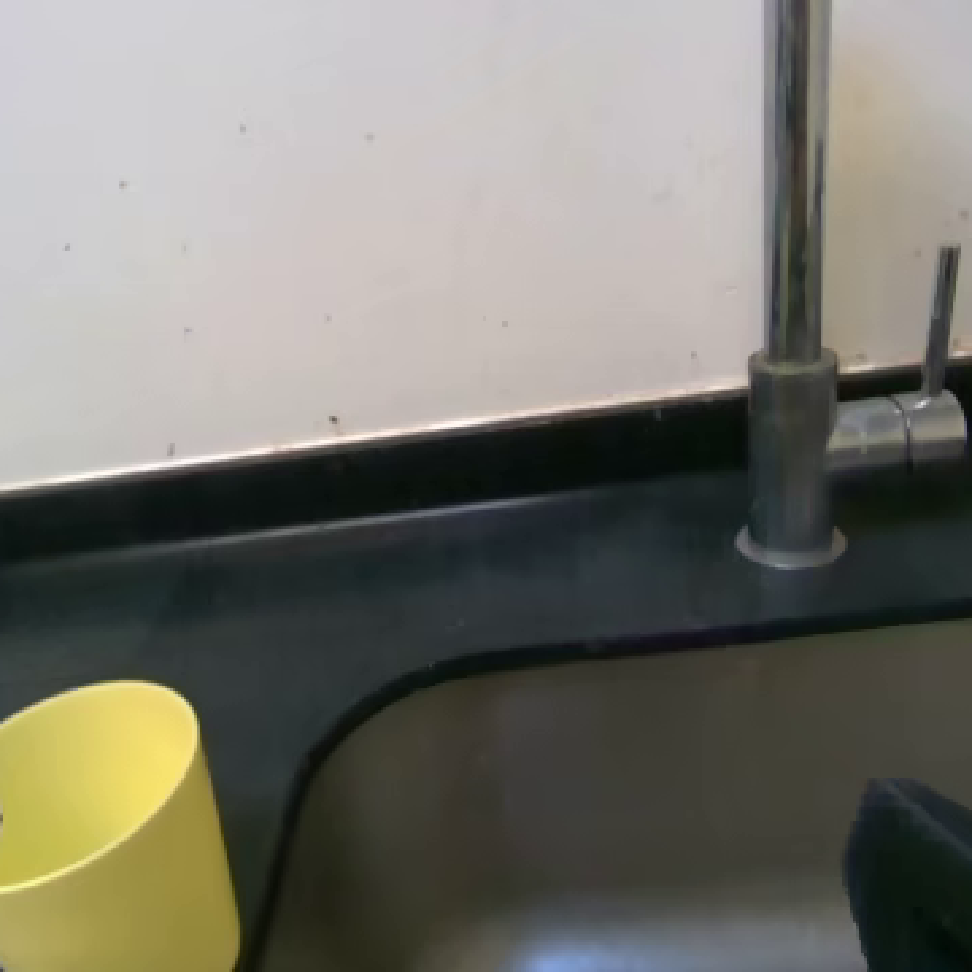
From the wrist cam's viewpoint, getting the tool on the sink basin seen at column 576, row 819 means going down.
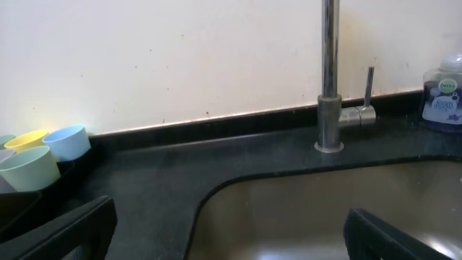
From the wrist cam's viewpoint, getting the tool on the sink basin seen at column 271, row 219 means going down.
